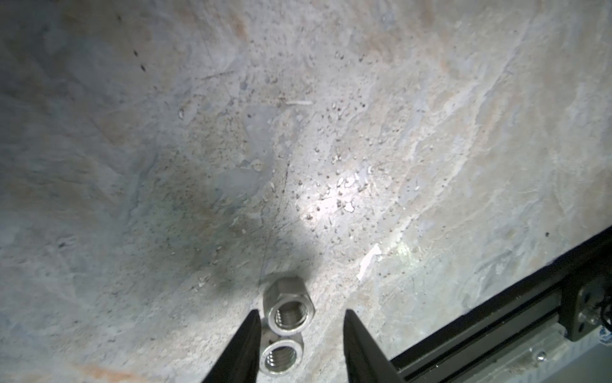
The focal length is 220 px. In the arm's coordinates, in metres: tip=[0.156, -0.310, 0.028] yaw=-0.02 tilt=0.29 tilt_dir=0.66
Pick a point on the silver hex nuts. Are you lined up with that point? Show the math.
Silver hex nuts: at (288, 310)
Where the gripper would land: (294, 301)
Offset right in the picture ≈ -0.002 m
Offset up in the picture ≈ -0.007 m
Picture right, in the arm's axes = (cos(yaw), sin(yaw)) = (cos(-0.02), sin(-0.02)) = (1.000, -0.020)
Picture up, in the arm's axes = (-sin(yaw), cos(yaw)) = (0.020, 1.000)
Move = offset right × picture right + offset up × picture up = -0.002 × (1.000, -0.020) + (-0.007) × (0.020, 1.000) = (-0.002, -0.007) m
Target = tip + move = (0.156, -0.310) + (-0.002, -0.007) = (0.154, -0.317) m
Distance to move = √((-0.002)² + (-0.007)²) = 0.007 m
Lined up (within 0.02 m)? 0.007 < 0.02, so yes
